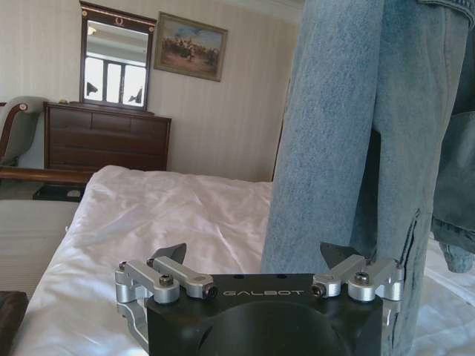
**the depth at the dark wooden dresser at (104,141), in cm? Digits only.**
293.0

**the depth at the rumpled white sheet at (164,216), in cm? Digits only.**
105.9

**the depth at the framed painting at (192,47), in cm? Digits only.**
335.2

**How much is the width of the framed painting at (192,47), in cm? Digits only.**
79.5

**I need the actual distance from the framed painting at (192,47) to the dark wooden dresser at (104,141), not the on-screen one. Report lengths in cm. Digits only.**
147.2

